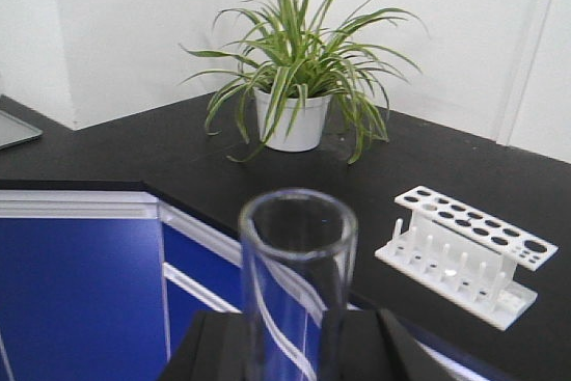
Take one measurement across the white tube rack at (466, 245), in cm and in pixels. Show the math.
Real size ≈ 13.7 cm
Endpoints: (443, 296), (482, 212)
Apparent size = √((482 − 443)² + (296 − 212)²) = 93 px
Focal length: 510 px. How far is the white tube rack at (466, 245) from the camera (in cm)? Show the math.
Distance from the camera = focal length × real size ÷ apparent size = 510 × 13.7 ÷ 93 = 75.1 cm
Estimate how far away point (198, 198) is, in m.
0.937
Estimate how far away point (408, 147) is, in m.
1.186
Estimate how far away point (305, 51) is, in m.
1.068
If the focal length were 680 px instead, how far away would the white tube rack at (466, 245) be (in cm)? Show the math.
Distance from the camera = focal length × real size ÷ apparent size = 680 × 13.7 ÷ 93 = 100.2 cm
